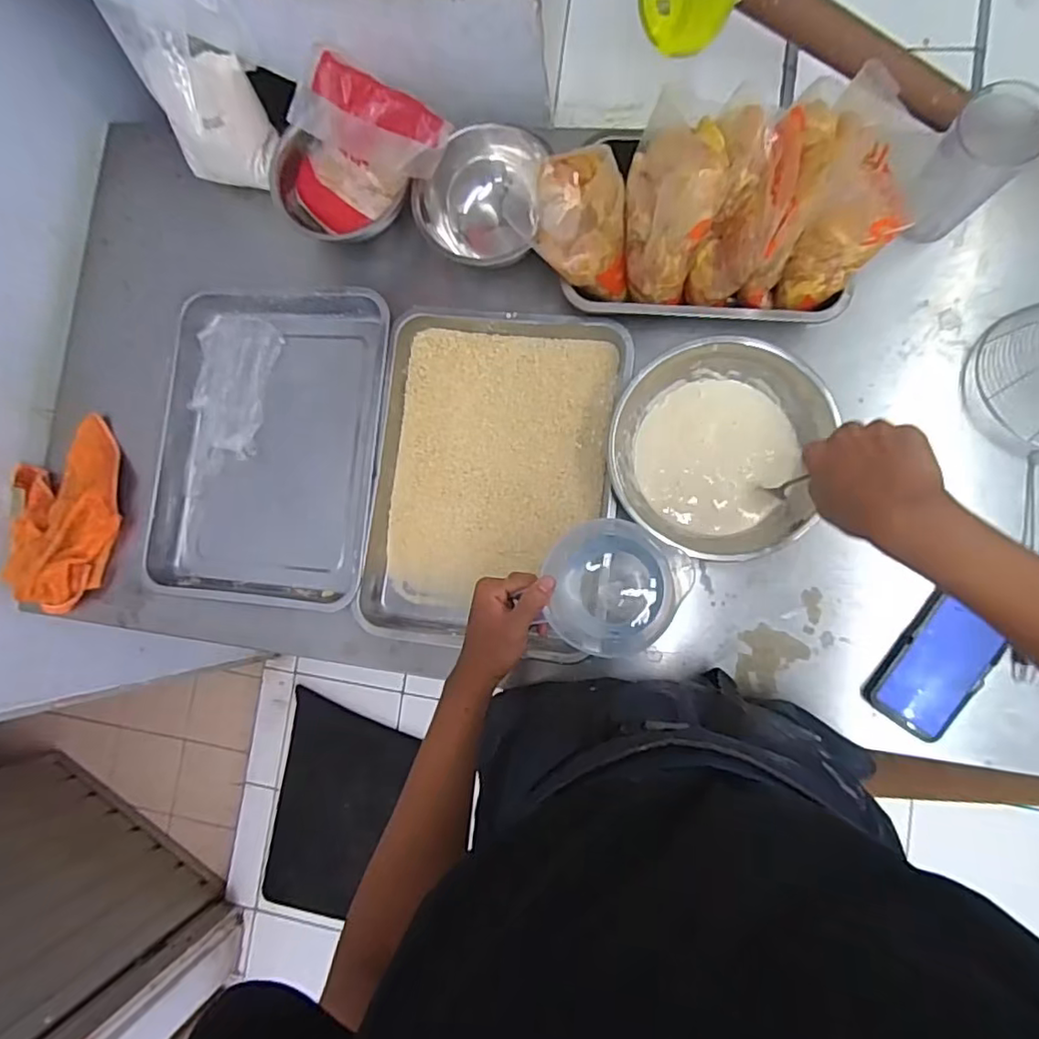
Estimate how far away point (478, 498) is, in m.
0.693
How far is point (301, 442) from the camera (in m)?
0.740
